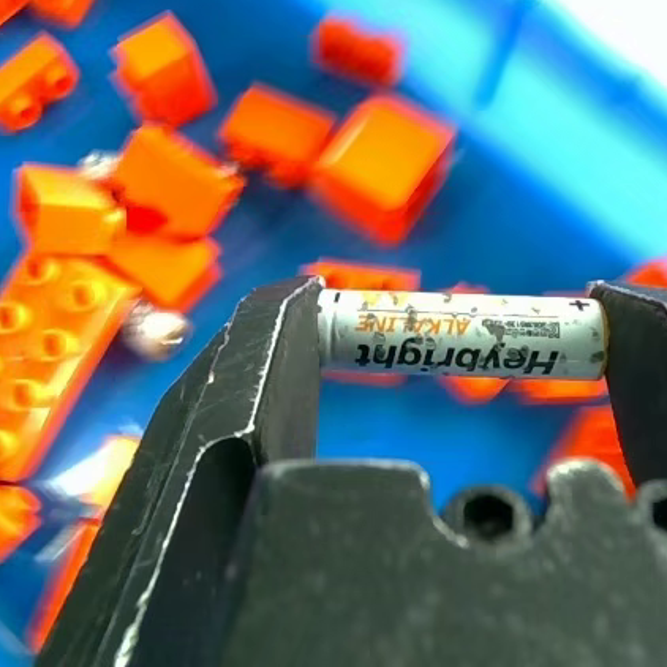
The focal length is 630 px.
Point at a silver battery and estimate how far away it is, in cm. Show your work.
Pixel: (460, 337)
Opposite edges: (460, 375), (463, 294)
Apparent size = √((463 − 460)² + (375 − 294)²) = 81 px
Actual size ≈ 1.3 cm
Depth = focal length × actual size / apparent size = 630 × 1.3 / 81 = 10.1 cm
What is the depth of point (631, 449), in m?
0.089
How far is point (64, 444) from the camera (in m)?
0.168
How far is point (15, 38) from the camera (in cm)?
20.6
